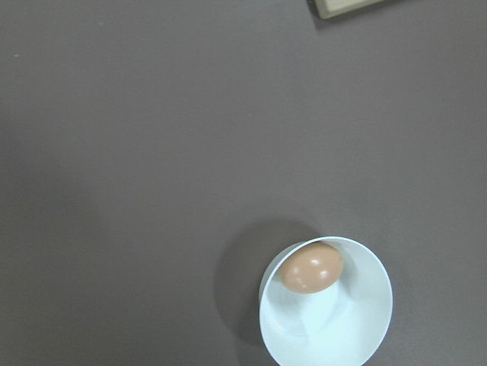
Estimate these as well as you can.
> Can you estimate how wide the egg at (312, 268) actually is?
5.5 cm.
